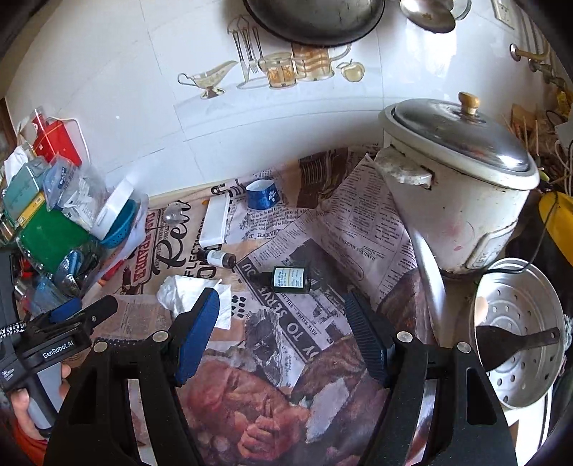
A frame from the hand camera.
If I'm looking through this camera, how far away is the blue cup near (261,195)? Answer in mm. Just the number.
439
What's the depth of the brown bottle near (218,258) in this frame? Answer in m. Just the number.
0.364
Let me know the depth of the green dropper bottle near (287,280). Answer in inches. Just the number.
11.7
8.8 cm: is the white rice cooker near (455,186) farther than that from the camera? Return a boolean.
True
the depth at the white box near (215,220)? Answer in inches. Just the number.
17.7
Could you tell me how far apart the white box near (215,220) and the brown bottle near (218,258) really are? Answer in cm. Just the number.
11.6
